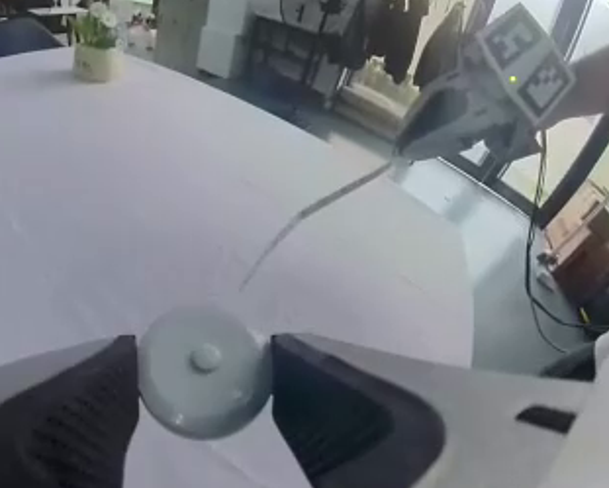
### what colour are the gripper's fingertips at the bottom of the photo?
black

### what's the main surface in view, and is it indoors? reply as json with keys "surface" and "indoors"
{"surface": "white table", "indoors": true}

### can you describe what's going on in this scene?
a gripper in the foreground holds a round, pale grey object with a small knob in the middle, over a white table. another gripper with black and white square markers on it is at the upper right, with a thin strip reaching from it towards the round object. there's a pot of white flowers on the table, and clothes hanging near glass doors in the background.

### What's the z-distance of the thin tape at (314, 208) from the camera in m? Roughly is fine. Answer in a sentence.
I'd say 0.4 metres.

